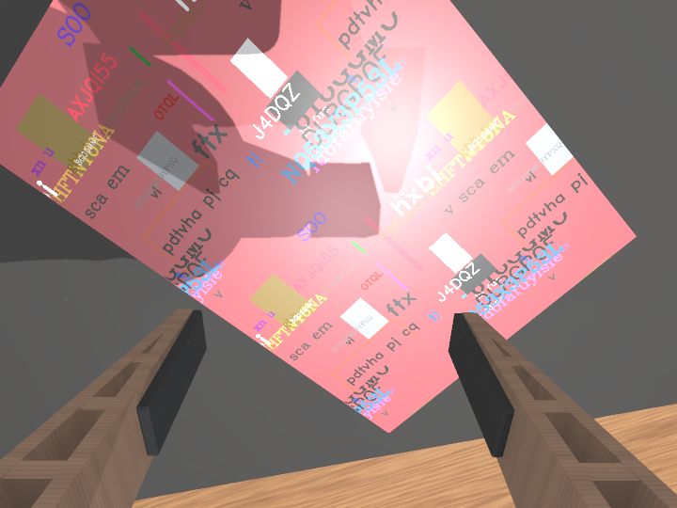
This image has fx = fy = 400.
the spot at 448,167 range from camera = 15.4 centimetres
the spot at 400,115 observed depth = 14.6 centimetres
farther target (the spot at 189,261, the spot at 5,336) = the spot at 5,336
